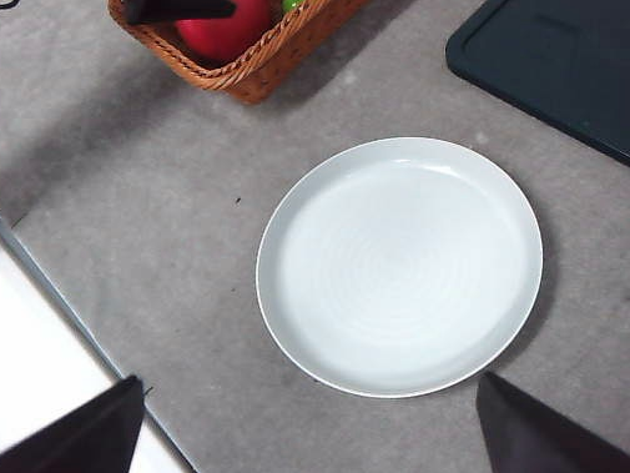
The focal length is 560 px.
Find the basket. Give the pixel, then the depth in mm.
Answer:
(275,53), 430 mm

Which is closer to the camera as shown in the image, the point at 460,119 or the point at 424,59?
the point at 460,119

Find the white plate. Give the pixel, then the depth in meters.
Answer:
(401,266), 0.377 meters

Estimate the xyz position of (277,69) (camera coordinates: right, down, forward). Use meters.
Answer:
(-0.031, -0.138, 0.470)

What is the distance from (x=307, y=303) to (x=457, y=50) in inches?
9.02

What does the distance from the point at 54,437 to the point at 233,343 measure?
0.995ft

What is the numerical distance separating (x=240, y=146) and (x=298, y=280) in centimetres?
14.2

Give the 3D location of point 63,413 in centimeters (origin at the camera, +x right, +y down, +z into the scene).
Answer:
(-18.4, 13.0, 40.8)

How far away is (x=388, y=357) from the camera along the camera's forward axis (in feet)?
1.154

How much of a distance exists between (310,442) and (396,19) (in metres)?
0.349

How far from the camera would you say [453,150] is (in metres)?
0.391

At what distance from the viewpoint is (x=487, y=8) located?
0.453 meters

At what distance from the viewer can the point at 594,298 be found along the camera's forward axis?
0.336m

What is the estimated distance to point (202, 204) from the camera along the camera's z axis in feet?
1.500

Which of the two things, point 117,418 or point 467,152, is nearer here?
point 117,418

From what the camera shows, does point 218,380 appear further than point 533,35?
No

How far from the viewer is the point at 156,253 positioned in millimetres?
447

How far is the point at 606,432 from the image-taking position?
0.303 meters

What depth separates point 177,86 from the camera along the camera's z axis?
529 millimetres

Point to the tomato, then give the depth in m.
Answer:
(227, 23), 0.456 m
